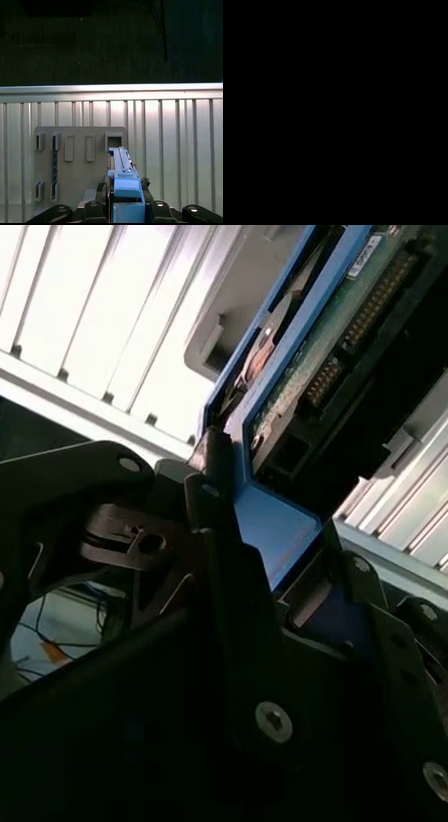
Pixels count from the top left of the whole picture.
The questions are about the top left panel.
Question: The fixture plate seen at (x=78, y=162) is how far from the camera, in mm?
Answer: That's 407 mm.

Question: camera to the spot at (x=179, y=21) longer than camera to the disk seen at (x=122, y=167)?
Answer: yes

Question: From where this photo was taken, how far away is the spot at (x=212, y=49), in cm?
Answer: Somewhere near 127.6 cm.

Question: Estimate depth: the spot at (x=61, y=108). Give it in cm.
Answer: It's 41.9 cm away.

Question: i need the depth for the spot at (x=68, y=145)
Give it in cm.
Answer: Somewhere near 40.2 cm.

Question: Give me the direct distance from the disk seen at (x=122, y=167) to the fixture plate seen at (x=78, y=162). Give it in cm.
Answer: About 25.0 cm, straight-line.

